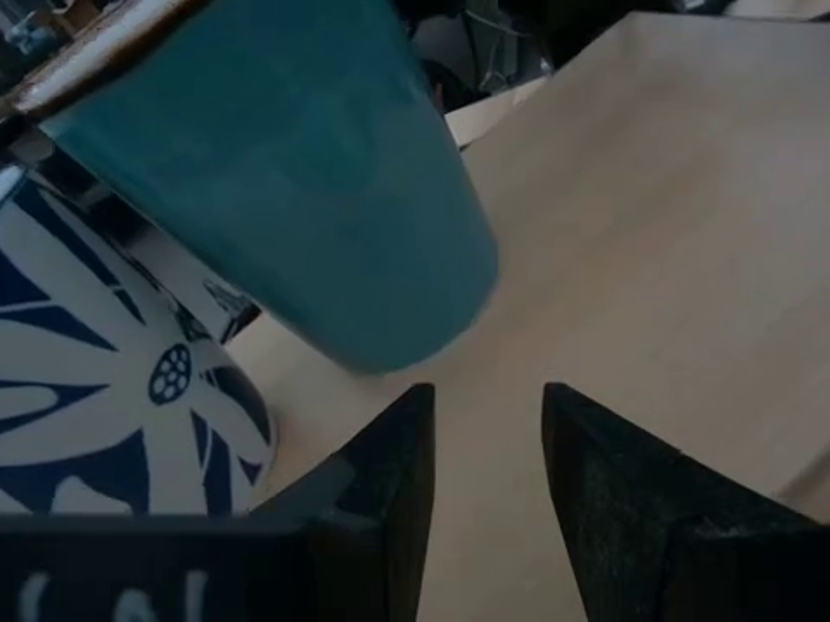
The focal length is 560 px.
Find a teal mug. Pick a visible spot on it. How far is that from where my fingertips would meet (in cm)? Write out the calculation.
Where the fingertips would meet: at (498, 413), depth: about 11.0 cm
Teal mug: at (305, 190), depth: about 13.2 cm
Forward = object depth - fingertip depth = 13.2 - 11.0 = 2.2 cm
Right of the fingertips: about -4.4 cm
Down from the fingertips: about -4.9 cm
Total distance = sqrt(forward^2 + right^2 + down^2) = sqrt(2.2^2 + (-4.4)^2 + (-4.9)^2) = 6.9 cm
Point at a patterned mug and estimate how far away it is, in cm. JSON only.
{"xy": [45, 380], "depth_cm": 12.5}
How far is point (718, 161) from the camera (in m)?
0.179
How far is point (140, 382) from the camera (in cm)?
14.4
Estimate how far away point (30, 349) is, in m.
0.122
